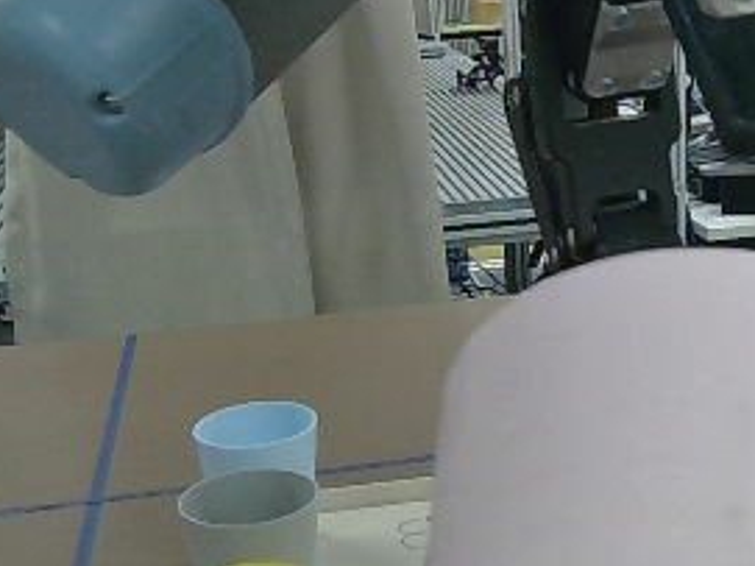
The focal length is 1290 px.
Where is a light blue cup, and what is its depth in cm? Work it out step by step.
Pixel: (246, 433)
Endpoints: (196, 440), (316, 440)
Span in the image = 316 − 196 = 120 px
True span ≈ 8.0 cm
Distance = focal length × true span / span in the image = 1290 × 8.0 / 120 = 86.0 cm
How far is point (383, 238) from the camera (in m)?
1.901
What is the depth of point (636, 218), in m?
0.346
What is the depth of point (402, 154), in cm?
187.2
